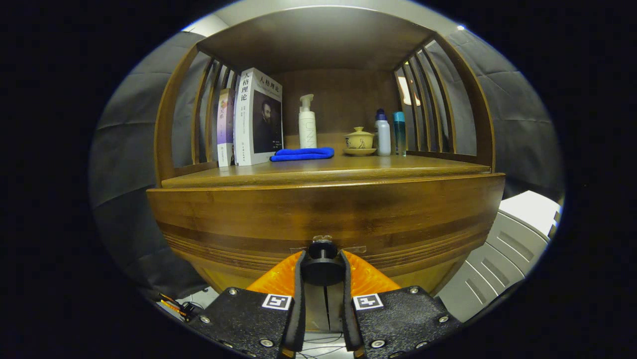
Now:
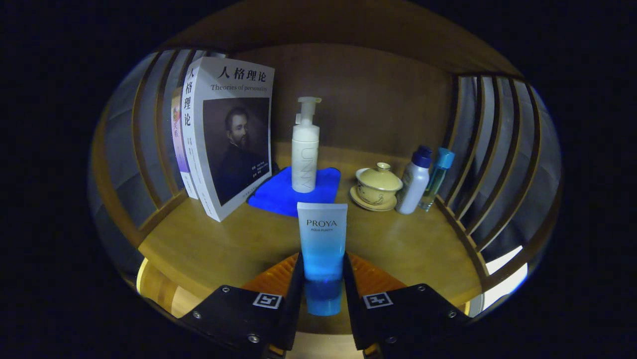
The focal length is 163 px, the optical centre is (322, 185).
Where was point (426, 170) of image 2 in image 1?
[385, 121]
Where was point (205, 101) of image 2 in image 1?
[254, 90]
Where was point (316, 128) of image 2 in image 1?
[313, 113]
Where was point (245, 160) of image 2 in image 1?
[269, 133]
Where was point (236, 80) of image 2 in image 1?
[266, 86]
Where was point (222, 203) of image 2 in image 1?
[255, 152]
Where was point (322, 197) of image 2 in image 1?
[324, 151]
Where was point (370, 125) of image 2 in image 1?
[346, 115]
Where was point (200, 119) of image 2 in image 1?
[252, 98]
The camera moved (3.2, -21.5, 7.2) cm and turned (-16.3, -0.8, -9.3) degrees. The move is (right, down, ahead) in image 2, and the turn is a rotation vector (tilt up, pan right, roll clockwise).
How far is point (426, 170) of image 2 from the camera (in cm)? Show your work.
Match in image 1: (385, 121)
Lens distortion: too large to triangulate
Estimated depth ≈ 21.4 cm
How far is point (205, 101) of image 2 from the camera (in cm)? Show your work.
Match in image 1: (254, 90)
Lens distortion: too large to triangulate
Estimated depth ≈ 12.1 cm
